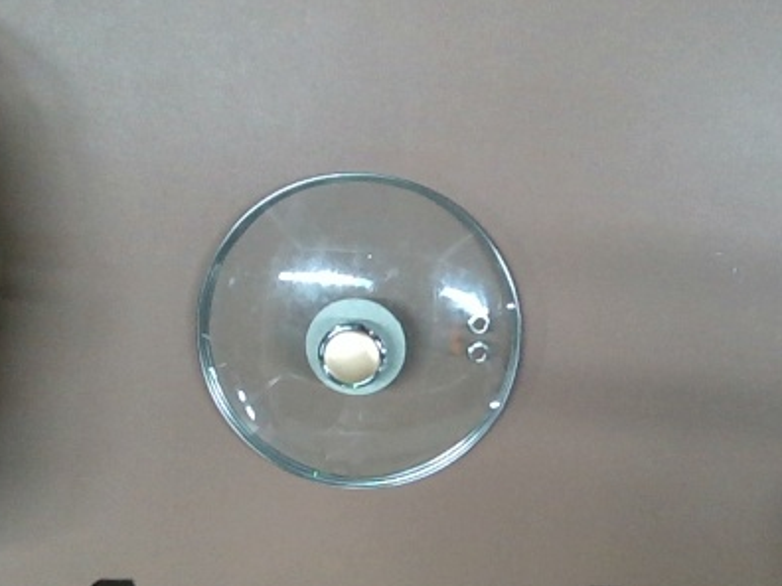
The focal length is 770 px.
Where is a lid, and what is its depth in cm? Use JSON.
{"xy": [362, 322], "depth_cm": 52.4}
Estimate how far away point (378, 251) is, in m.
0.555
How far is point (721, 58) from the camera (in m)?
0.519
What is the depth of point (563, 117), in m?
0.532
